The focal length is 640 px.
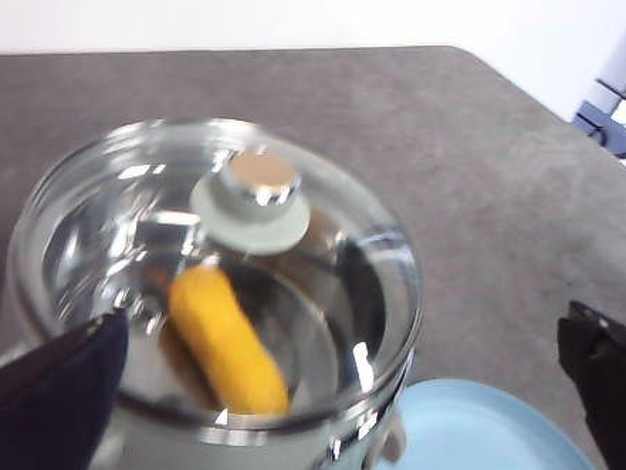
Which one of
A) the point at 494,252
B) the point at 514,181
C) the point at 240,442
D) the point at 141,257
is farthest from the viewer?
the point at 514,181

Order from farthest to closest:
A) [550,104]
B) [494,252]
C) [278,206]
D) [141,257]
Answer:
1. [550,104]
2. [494,252]
3. [141,257]
4. [278,206]

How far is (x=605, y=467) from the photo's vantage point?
0.525 meters

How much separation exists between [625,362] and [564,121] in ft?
3.403

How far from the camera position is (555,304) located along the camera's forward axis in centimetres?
66.8

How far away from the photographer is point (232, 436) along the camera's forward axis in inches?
12.24

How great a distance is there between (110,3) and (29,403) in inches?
30.23

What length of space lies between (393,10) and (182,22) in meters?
0.377

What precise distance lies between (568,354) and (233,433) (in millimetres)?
212

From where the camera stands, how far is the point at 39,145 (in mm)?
632

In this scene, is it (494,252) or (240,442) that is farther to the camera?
(494,252)

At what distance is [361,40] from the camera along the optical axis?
105.4 centimetres

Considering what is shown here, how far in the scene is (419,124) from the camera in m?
0.895

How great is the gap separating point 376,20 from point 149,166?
2.323 ft

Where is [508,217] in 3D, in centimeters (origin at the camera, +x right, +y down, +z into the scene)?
(23.8, -2.1, 77.3)

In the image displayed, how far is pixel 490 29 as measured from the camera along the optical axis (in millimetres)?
1226

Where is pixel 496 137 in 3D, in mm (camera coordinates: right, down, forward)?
(271, -145, 934)

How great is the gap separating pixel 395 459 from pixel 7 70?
58.8 centimetres

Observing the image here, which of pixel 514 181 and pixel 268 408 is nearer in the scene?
pixel 268 408

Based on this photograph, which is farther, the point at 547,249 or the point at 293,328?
the point at 547,249

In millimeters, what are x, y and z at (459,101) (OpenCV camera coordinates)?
(229, -210, 991)

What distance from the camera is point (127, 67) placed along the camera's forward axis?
0.784 meters

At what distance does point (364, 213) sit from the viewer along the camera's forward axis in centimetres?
46.8
